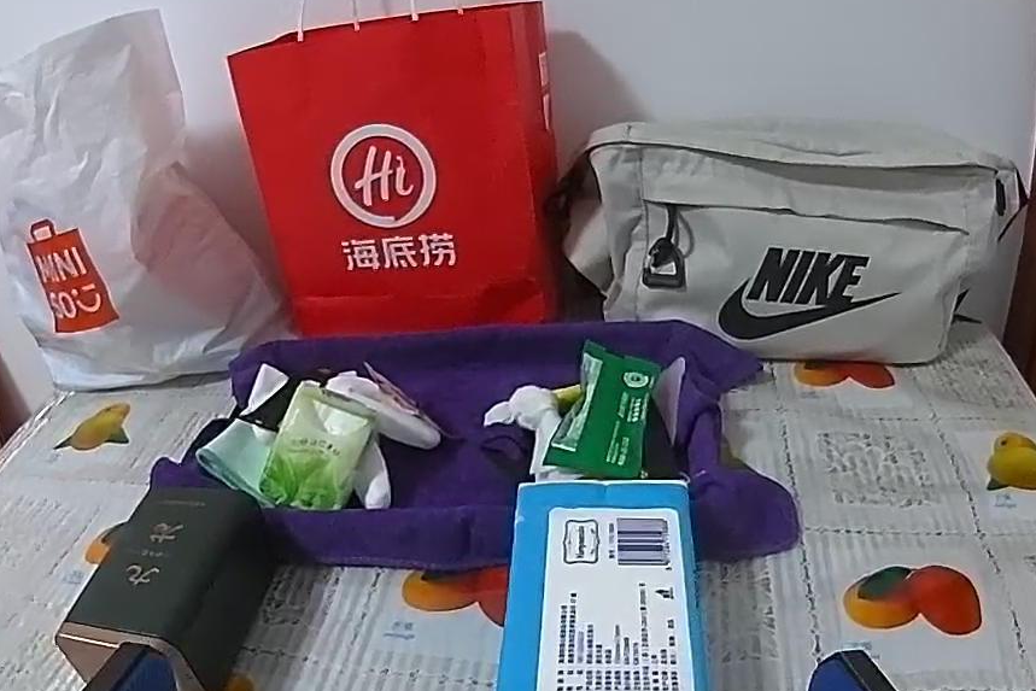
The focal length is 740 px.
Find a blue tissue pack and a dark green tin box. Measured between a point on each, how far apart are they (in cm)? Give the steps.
Blue tissue pack: at (603, 643), depth ≈ 30.3 cm
Dark green tin box: at (171, 590), depth ≈ 34.7 cm
Difference in the image plane ≈ 21.0 cm
Depth difference = 34.7 - 30.3 = 4.4 cm
Total distance = sqrt(difference in the image plane^2 + depth difference^2) = sqrt(21.0^2 + 4.4^2) = 21.5 cm
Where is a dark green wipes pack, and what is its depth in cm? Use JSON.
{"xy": [614, 414], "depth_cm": 45.5}
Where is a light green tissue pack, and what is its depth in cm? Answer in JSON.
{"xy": [310, 463], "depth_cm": 44.3}
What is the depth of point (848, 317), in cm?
51.9
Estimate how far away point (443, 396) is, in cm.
56.2
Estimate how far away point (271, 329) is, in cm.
65.0
